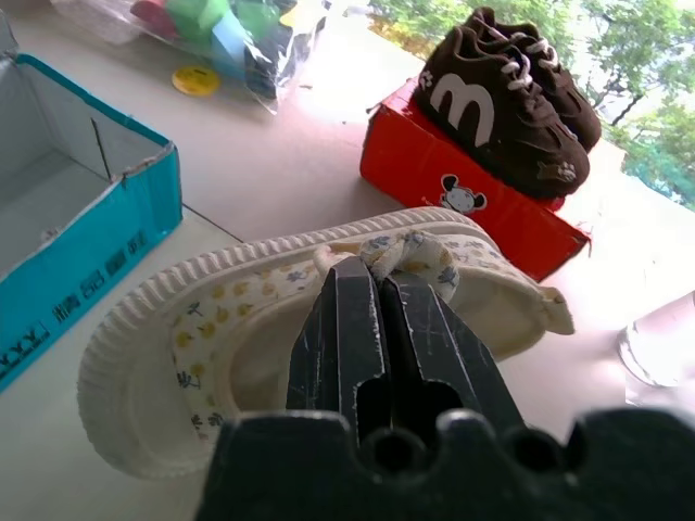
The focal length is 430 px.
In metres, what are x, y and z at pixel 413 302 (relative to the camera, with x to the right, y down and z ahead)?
(0.013, 0.008, 0.079)

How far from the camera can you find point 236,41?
1.453 feet

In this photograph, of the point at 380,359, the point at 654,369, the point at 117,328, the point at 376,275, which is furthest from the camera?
the point at 654,369

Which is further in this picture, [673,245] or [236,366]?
[673,245]

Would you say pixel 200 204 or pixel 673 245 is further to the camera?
pixel 673 245

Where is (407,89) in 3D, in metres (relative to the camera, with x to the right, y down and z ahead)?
(0.062, -0.160, 0.400)

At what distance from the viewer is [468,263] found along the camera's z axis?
0.137 m

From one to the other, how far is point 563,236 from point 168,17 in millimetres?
446

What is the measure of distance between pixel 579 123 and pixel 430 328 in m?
0.385

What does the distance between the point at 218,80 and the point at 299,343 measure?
0.463 meters

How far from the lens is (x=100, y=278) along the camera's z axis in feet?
0.958

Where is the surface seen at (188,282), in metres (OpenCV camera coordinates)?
(-0.045, 0.007, 0.125)

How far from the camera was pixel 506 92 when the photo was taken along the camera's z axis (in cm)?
33.2

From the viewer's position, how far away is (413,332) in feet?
0.234

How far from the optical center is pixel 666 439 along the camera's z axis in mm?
53

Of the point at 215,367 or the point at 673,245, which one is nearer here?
the point at 215,367

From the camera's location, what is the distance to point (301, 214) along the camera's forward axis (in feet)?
1.298

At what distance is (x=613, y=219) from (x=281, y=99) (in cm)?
40.6

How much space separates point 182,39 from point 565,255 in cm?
43.9

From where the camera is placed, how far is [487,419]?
6.2 centimetres

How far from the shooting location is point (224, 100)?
17.88 inches

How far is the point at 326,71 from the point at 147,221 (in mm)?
329

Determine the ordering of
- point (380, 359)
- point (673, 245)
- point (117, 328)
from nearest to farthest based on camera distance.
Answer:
point (380, 359)
point (117, 328)
point (673, 245)
